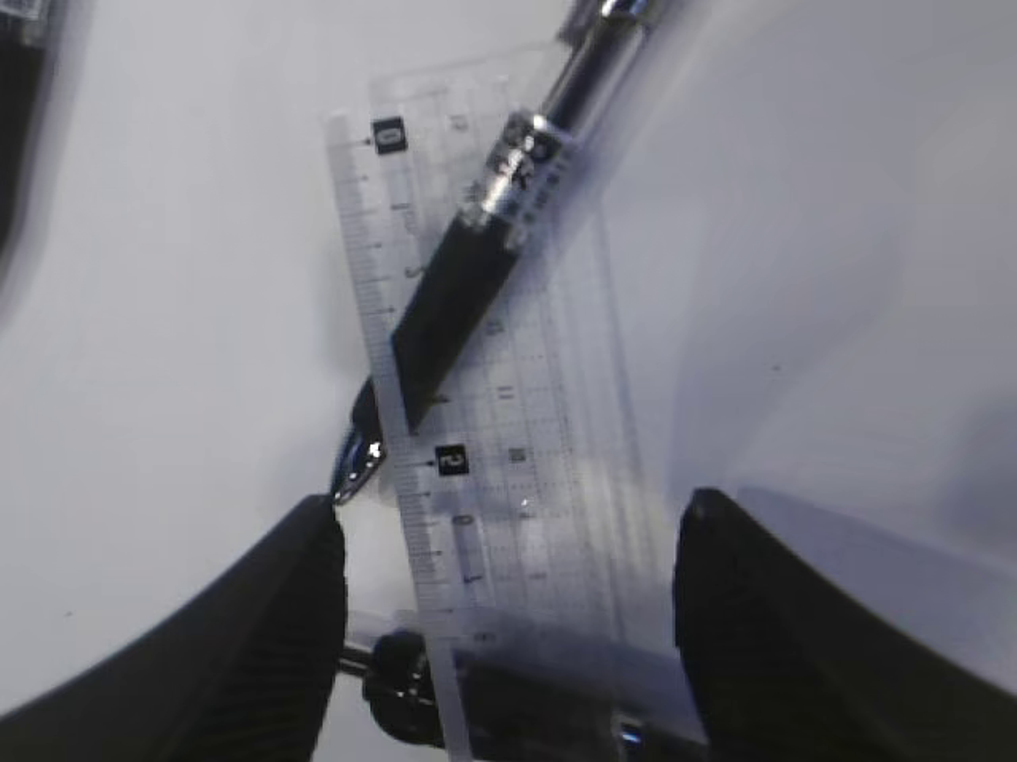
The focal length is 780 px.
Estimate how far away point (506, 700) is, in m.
0.132
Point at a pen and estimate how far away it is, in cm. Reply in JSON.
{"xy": [485, 238], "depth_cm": 11.7}
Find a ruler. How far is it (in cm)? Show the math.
Pixel: (534, 564)
Opposite edges: (385, 426), (624, 379)
Size in pixels = √((624 - 385)² + (426 - 379)²) = 244 px
True size ≈ 3.9 cm
Distance = focal length × true size / size in pixels = 780 × 3.9 / 244 = 12.5 cm
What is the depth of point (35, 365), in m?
0.150
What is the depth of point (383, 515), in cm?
14.1
